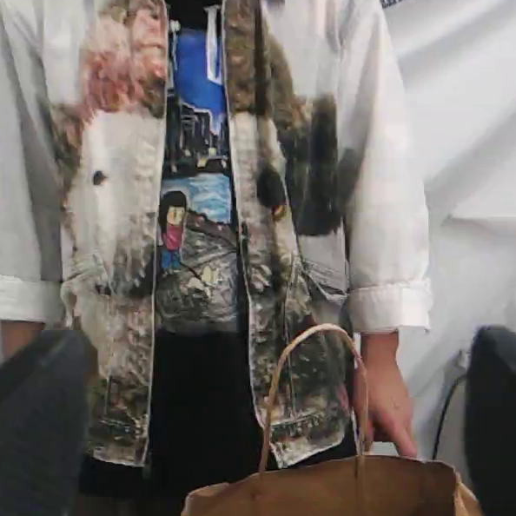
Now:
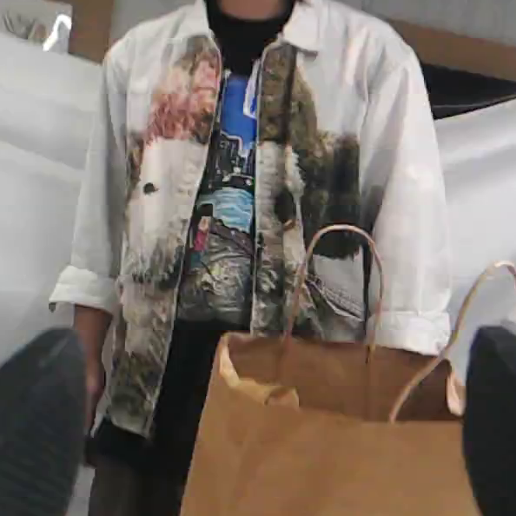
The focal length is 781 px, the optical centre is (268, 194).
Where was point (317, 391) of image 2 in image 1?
out of view
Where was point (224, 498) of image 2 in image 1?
out of view
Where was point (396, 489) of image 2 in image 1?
out of view
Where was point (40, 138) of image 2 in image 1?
out of view
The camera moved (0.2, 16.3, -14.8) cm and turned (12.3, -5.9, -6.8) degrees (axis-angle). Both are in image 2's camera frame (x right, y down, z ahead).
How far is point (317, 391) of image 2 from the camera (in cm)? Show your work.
In image 1: out of view, so can't triangulate
Depth by eye ≈ 58.2 cm
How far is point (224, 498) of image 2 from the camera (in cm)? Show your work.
In image 1: out of view, so can't triangulate
Depth by eye ≈ 40.9 cm
